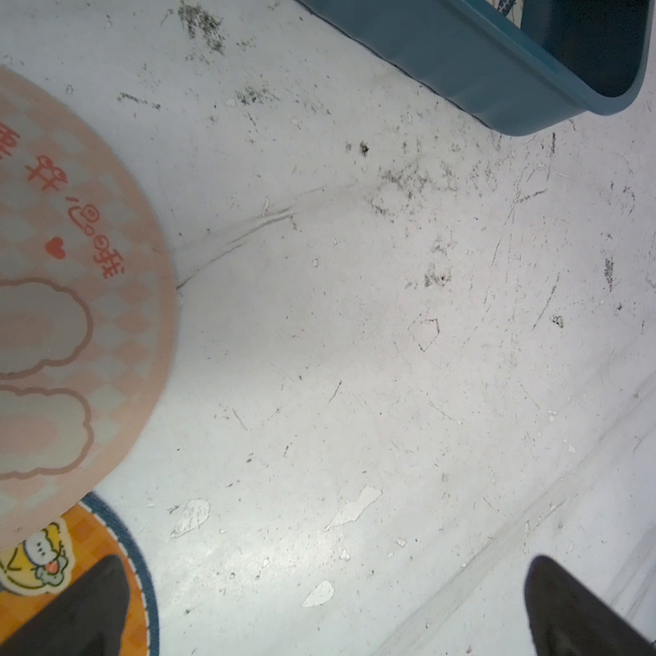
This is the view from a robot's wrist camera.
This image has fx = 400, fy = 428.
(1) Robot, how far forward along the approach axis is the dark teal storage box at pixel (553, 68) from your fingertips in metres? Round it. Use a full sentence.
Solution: The dark teal storage box at pixel (553, 68) lies ahead of the gripper tips, along the gripper axis, by 0.18 meters.
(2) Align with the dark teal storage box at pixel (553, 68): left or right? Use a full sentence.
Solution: The lateral correction needed for the dark teal storage box at pixel (553, 68) is to the right.
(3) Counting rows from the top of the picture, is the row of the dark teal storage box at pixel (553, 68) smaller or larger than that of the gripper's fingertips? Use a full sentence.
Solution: The row number is smaller for the dark teal storage box at pixel (553, 68).
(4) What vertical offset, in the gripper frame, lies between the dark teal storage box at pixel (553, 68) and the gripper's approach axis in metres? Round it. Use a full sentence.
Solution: The up/down move of the end effector in its own frame that lines it up with the dark teal storage box at pixel (553, 68) is 0.12 meters up.
